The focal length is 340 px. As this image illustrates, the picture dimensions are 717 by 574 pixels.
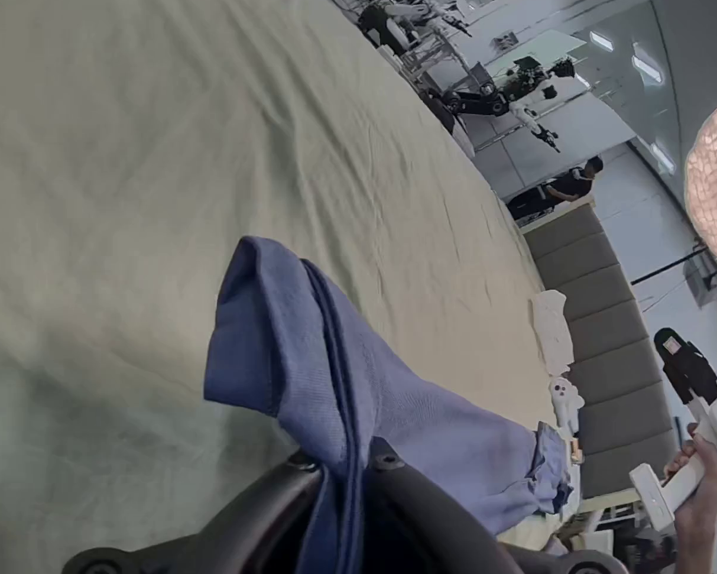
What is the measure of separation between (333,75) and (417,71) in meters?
3.922

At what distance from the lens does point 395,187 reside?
0.420 m

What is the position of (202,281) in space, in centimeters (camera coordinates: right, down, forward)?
(-8.2, -0.3, 16.3)

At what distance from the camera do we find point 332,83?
41.2 cm

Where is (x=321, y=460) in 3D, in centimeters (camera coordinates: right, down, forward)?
(-1.0, 4.9, 8.5)

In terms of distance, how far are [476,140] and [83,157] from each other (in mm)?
4172

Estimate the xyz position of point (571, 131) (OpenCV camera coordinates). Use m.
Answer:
(2.100, -1.536, 2.655)

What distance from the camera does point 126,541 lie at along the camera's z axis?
0.282 ft

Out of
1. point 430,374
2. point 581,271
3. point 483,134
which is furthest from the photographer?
point 483,134

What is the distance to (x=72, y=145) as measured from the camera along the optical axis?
0.122 meters

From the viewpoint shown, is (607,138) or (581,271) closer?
(581,271)

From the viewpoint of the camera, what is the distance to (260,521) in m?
0.062

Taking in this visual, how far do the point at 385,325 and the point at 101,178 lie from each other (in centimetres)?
23.1

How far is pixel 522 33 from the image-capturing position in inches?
163.31

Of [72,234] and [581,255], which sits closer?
[72,234]

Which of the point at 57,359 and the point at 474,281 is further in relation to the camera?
the point at 474,281

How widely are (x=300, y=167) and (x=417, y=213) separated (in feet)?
0.708

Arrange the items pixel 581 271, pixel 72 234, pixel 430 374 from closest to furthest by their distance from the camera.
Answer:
1. pixel 72 234
2. pixel 430 374
3. pixel 581 271

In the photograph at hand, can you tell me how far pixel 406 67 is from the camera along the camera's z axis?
3493mm

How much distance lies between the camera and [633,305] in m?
0.953

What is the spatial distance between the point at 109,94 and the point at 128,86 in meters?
0.018

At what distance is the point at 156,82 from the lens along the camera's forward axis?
178mm

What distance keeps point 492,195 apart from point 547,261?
40.9 centimetres
